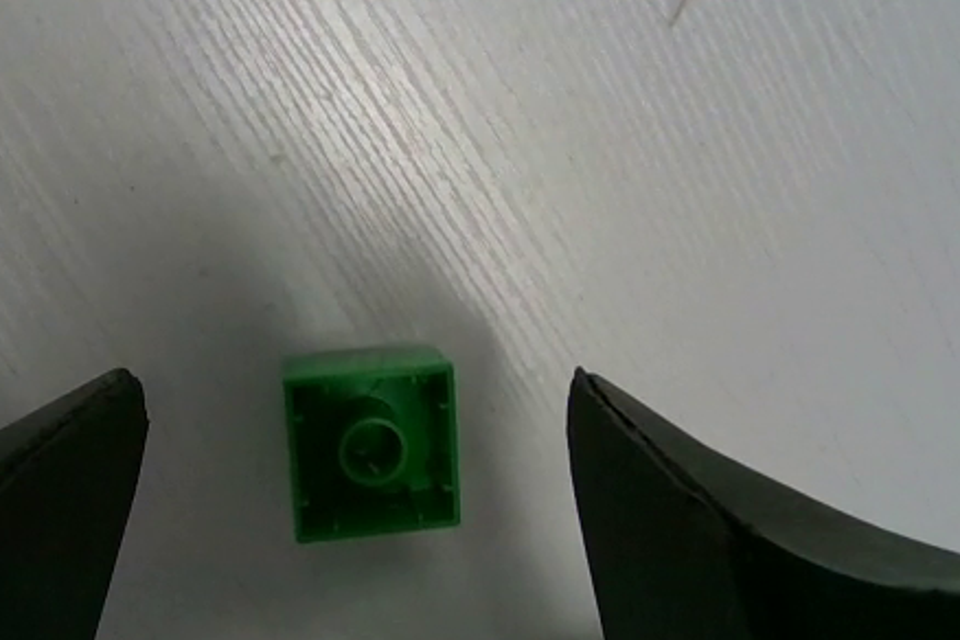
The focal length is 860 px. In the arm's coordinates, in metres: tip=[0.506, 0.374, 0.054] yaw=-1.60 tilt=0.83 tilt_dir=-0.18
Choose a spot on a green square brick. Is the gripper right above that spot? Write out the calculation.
Green square brick: pixel (373, 443)
Going straight down, the gripper lands at: (348, 381)
Gap right in the image ≈ 0.005 m
Gap up in the image ≈ -0.013 m
Image right, in the arm's axes = (cos(yaw), sin(yaw)) = (cos(-1.60), sin(-1.60)) = (-0.029, -1.000)
Image up, in the arm's axes = (-sin(yaw), cos(yaw)) = (1.000, -0.029)
Move = gap right × image right + gap up × image up = 0.005 × (-0.029, -1.000) + (-0.013) × (1.000, -0.029) = (-0.013, -0.005) m
Target = tip + move = (0.506, 0.374) + (-0.013, -0.005) = (0.493, 0.369) m
Distance to move = √((-0.013)² + (-0.005)²) = 0.014 m
Lined up (within 0.02 m)? 0.014 < 0.02, so yes
